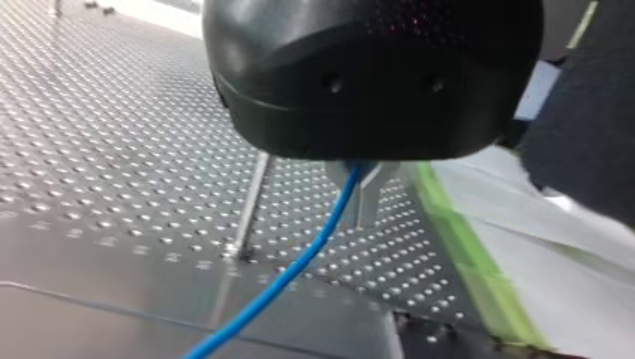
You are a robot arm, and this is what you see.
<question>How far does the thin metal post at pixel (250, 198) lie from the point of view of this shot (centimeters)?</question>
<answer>30.2</answer>
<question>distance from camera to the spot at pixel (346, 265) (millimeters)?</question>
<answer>354</answer>
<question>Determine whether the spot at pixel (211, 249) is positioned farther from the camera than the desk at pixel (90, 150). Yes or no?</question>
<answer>no</answer>
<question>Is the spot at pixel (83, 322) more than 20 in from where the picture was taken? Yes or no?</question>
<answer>no</answer>
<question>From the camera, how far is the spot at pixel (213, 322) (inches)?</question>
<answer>10.1</answer>
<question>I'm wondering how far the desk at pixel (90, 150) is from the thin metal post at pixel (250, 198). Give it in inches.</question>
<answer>6.5</answer>
